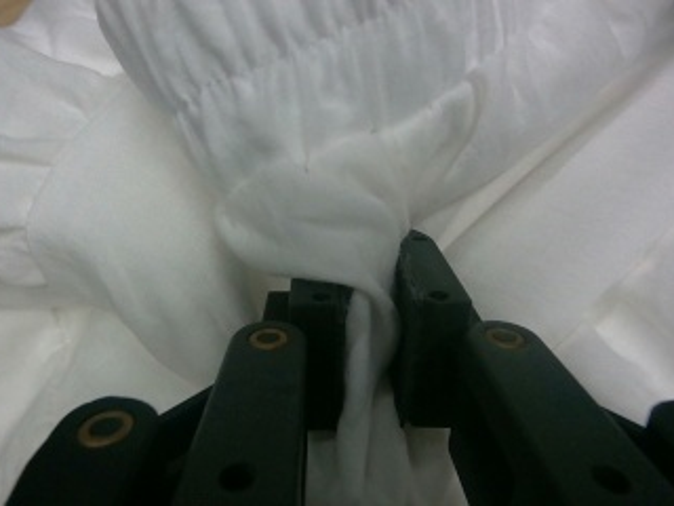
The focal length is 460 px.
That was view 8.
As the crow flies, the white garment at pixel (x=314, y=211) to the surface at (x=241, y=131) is 24 millimeters.
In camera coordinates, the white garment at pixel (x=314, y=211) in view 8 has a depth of 92 millimeters.
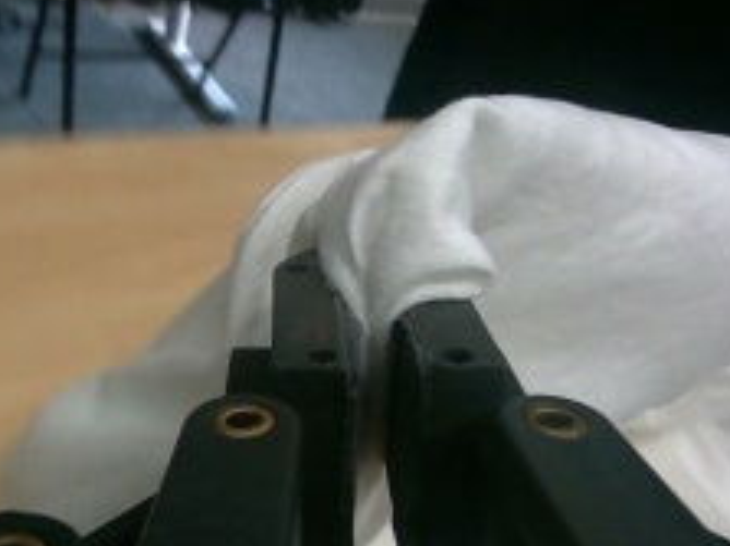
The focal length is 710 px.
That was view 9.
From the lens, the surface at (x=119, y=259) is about 374 millimeters away.
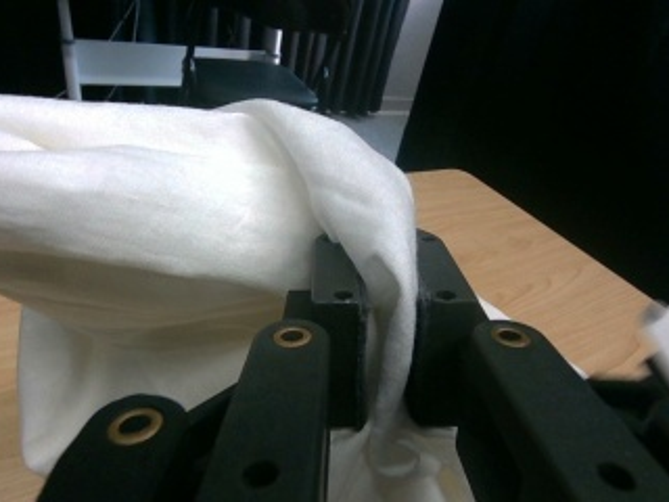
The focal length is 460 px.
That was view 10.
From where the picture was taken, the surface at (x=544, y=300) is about 471 millimeters away.
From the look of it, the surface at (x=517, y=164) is 1374 millimeters from the camera.
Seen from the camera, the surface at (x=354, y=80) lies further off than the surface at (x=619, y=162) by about 1337 millimeters.
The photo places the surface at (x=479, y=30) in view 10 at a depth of 1348 millimeters.
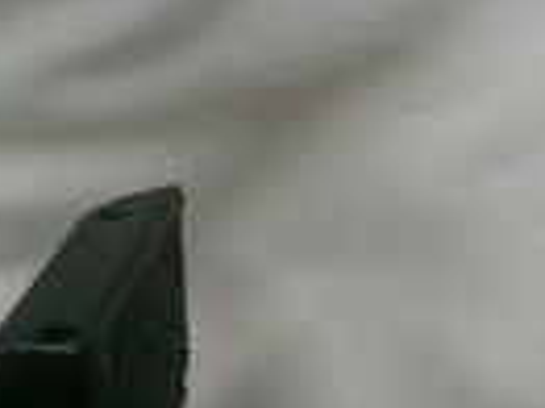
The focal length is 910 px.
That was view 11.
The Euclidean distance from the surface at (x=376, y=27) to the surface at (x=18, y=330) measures 159 millimeters.
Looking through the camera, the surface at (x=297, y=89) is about 210 millimeters away.
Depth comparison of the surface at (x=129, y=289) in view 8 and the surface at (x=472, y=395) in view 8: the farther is the surface at (x=129, y=289) in view 8.
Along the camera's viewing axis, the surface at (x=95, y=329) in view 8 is 119 millimeters out.
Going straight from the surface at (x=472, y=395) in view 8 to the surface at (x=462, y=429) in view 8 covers 9 millimeters.
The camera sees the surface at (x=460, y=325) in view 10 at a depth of 81 millimeters.
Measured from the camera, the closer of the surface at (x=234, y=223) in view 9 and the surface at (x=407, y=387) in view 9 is the surface at (x=407, y=387) in view 9.
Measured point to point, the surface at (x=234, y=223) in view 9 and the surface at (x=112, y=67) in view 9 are 1626 millimeters apart.
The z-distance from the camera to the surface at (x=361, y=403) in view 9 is 94 millimeters.
